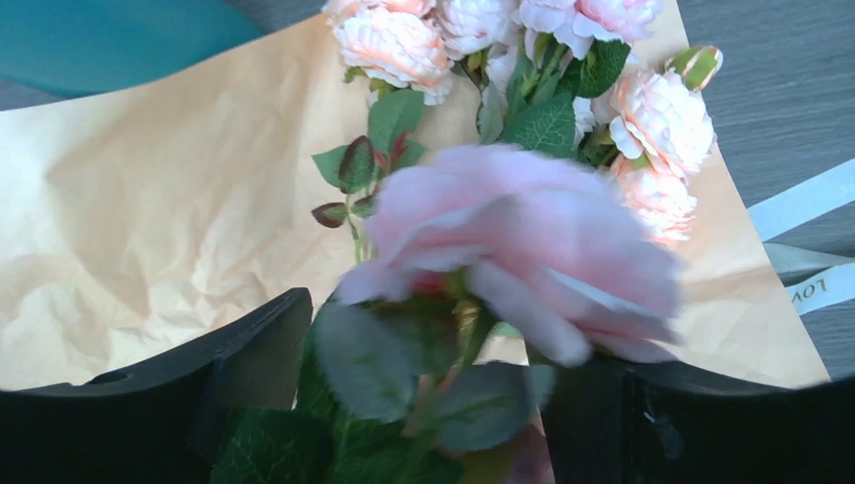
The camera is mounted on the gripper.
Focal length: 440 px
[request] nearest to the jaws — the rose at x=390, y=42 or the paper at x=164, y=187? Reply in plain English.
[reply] It's the rose.
